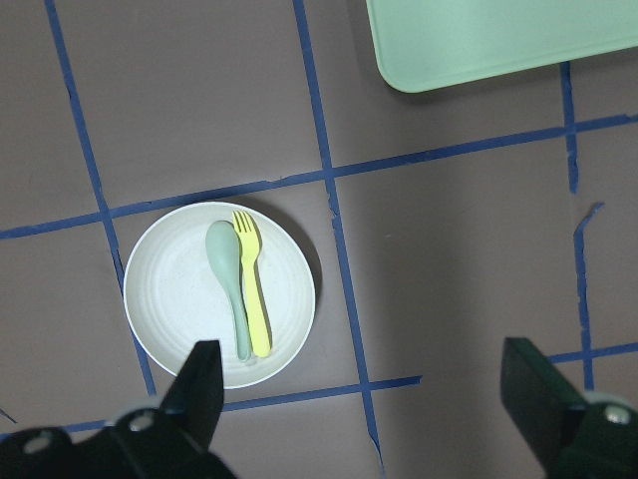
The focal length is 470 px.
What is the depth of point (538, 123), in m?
0.449
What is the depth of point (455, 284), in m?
0.485
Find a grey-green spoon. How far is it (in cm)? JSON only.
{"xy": [222, 241], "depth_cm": 46.8}
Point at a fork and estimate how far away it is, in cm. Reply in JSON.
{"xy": [242, 222], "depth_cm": 47.0}
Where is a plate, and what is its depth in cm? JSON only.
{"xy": [175, 301], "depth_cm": 50.4}
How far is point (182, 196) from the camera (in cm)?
48.1
